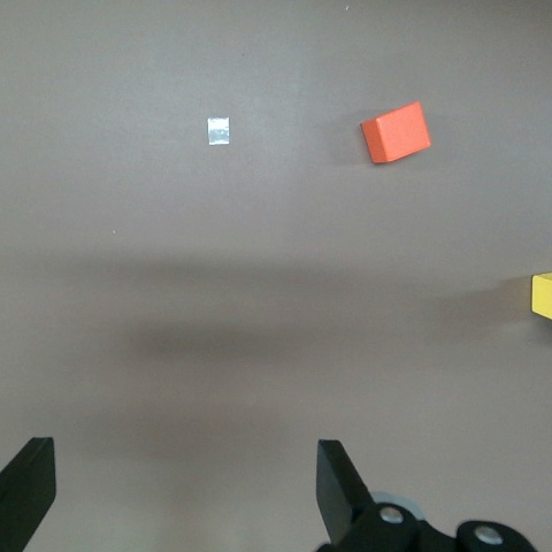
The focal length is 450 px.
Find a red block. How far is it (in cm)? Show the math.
Pixel: (397, 132)
Opposite edges: (389, 113), (405, 156)
Size in pixels = sqrt((405 - 389)^2 + (156 - 113)^2) = 46 px
Actual size ≈ 4.9 cm
Depth = focal length * actual size / size in pixels = 450 * 4.9 / 46 = 47.9 cm
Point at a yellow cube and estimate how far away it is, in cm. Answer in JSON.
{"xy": [547, 286], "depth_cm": 53.6}
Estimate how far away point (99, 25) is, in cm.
48.1
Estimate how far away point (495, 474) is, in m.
0.625
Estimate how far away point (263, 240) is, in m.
0.541
